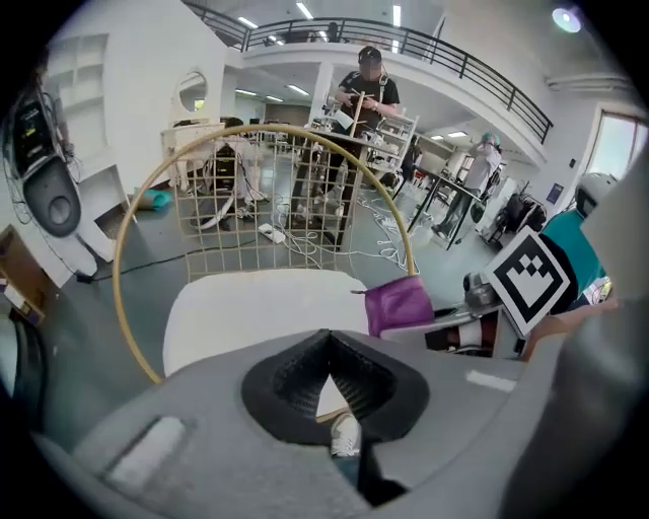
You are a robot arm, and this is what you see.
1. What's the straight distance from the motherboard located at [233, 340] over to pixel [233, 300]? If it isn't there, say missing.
missing
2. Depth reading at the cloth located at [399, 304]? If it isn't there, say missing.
Close to 17 cm.
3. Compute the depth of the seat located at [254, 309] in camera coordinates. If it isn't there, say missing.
I'd estimate 27 cm.
